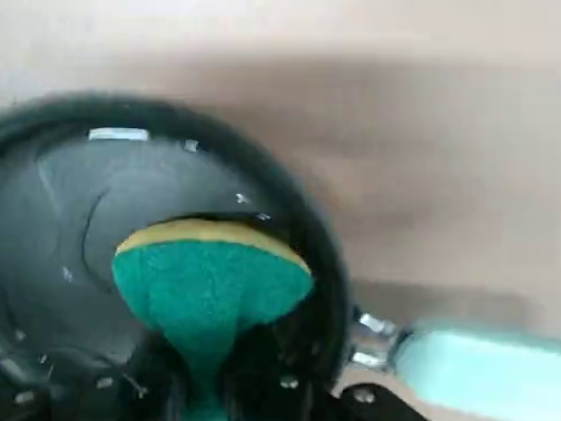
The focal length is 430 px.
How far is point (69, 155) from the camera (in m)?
0.158
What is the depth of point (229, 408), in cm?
11.3
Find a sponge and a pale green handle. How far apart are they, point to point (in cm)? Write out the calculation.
Sponge: pixel (199, 280), depth ≈ 12.5 cm
Pale green handle: pixel (514, 378), depth ≈ 13.5 cm
Difference in the image plane ≈ 10.4 cm
Depth difference = 13.5 - 12.5 = 1.0 cm
Straight-line distance = √(difference in the image plane² + depth difference²) = √(10.4² + 1.0²) = 10.4 cm
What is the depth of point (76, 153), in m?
0.158
